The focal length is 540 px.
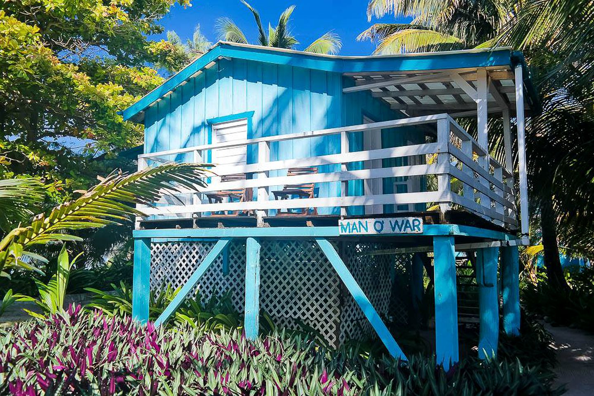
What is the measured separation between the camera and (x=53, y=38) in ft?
49.1

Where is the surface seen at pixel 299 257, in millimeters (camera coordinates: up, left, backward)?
(-1061, -37, -9531)

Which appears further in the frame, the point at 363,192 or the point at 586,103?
the point at 586,103

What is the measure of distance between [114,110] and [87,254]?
5.79 meters

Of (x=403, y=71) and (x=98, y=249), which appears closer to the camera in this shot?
(x=403, y=71)

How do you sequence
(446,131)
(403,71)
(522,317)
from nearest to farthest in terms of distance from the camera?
1. (446,131)
2. (403,71)
3. (522,317)

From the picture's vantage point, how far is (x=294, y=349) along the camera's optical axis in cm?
696

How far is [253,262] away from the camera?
814 centimetres

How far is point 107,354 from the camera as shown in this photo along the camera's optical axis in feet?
20.7

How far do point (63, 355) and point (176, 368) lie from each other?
1623 mm

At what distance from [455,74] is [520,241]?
339 cm

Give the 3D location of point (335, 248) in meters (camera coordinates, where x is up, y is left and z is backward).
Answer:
(-0.81, -0.62, -8.56)

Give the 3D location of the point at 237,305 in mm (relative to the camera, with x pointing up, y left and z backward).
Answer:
(-2064, 1149, -10289)

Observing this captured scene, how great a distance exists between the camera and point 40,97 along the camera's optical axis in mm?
13820

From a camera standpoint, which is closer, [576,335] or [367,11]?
[576,335]

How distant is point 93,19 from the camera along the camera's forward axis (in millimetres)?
13500

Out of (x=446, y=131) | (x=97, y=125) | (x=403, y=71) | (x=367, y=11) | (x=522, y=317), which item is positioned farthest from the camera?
(x=367, y=11)

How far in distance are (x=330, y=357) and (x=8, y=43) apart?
33.4 feet

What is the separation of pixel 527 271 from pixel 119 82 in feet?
53.2

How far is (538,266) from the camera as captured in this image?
90.7 ft

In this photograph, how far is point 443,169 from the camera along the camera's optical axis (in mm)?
6312

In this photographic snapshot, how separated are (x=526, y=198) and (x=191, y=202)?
5.74 meters

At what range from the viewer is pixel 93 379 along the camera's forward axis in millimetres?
5398
